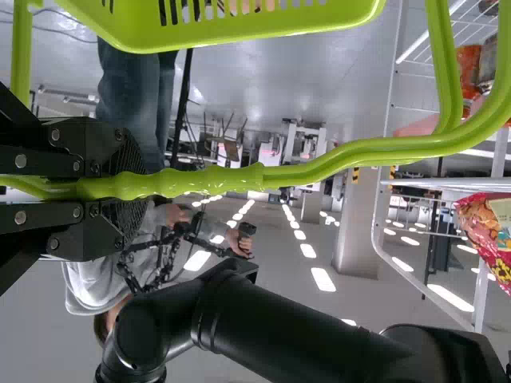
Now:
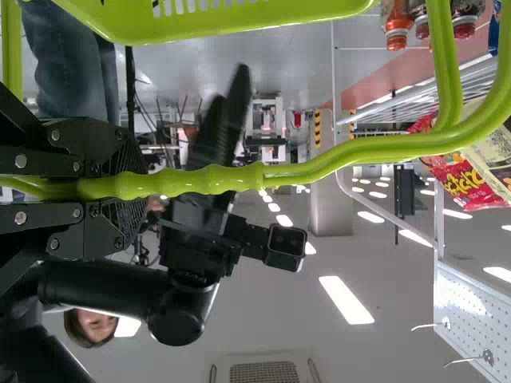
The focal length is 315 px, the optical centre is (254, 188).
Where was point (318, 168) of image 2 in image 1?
moved
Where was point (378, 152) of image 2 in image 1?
moved
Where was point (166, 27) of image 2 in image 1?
moved
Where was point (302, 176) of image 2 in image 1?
moved
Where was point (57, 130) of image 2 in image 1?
on the gripper
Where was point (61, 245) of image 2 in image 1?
on the gripper
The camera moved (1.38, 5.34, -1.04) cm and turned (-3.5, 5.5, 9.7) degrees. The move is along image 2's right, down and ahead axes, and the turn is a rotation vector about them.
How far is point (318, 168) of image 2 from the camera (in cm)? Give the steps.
In image 1: it moved, so can't triangulate
Estimated depth ≈ 16.3 cm
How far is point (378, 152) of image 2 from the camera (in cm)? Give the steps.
In image 1: it moved, so can't triangulate
Estimated depth ≈ 16.0 cm
